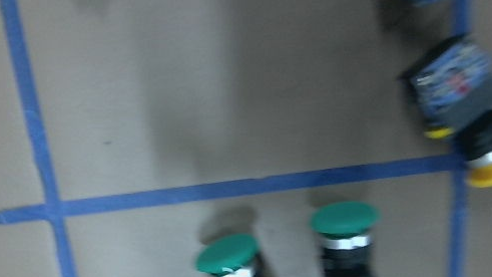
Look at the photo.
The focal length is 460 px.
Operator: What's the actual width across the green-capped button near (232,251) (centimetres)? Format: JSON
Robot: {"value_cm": 3.6}
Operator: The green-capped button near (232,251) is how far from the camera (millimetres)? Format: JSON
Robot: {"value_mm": 260}
